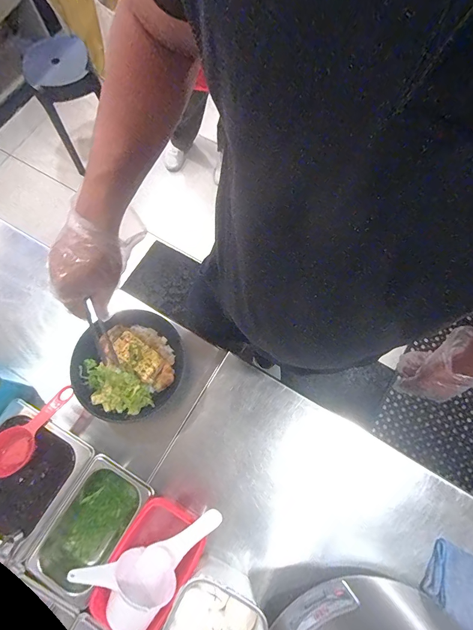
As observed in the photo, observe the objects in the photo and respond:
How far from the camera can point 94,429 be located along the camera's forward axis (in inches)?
26.36

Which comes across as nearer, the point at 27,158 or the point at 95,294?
the point at 95,294

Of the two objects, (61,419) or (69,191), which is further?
(69,191)

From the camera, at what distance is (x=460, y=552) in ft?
1.79

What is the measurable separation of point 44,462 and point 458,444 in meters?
1.53

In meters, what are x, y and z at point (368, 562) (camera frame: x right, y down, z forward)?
(0.208, 0.389, 0.533)

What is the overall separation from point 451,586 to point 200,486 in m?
0.41

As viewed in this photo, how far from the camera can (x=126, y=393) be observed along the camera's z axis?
550 mm

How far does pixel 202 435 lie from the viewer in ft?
1.97

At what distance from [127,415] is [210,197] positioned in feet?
4.90

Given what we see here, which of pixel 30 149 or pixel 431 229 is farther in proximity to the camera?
pixel 30 149

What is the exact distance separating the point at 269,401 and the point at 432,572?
1.184 ft

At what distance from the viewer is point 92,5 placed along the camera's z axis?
67.63 inches

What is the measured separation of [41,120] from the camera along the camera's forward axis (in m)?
1.97

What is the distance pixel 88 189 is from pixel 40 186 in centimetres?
180.7

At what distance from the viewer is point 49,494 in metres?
0.52

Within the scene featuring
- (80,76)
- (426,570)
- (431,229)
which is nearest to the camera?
(431,229)

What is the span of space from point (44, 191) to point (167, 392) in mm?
1804

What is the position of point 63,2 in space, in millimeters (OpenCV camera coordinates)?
(-814, -1473, 1600)

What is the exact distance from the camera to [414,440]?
54.97 inches

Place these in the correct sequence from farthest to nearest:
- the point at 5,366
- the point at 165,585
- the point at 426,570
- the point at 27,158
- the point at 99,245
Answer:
the point at 27,158
the point at 5,366
the point at 426,570
the point at 165,585
the point at 99,245

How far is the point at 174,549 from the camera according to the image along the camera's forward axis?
486mm

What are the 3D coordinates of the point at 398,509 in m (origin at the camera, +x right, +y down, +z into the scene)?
(0.273, 0.326, 0.571)
